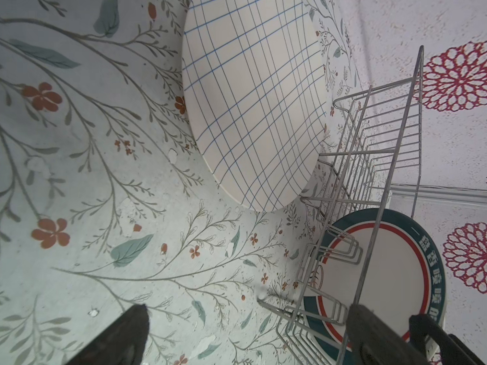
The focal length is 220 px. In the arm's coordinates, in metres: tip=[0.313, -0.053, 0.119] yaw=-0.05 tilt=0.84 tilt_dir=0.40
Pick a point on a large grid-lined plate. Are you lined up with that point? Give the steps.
Large grid-lined plate: pixel (252, 60)
Going straight down, the gripper lands at: (142, 246)
Offset right in the picture ≈ 0.122 m
Offset up in the picture ≈ 0.164 m
Picture right, in the arm's axes = (cos(yaw), sin(yaw)) = (cos(-0.05), sin(-0.05)) = (0.999, -0.050)
Picture up, in the arm's axes = (-sin(yaw), cos(yaw)) = (0.050, 0.999)
Move = offset right × picture right + offset up × picture up = 0.122 × (0.999, -0.050) + 0.164 × (0.050, 0.999) = (0.130, 0.158) m
Target = tip + move = (0.313, -0.053) + (0.130, 0.158) = (0.443, 0.105) m
Distance to move = √(0.130² + 0.158²) = 0.205 m
Lined up (within 0.02 m)? 0.205 ≥ 0.02, so no
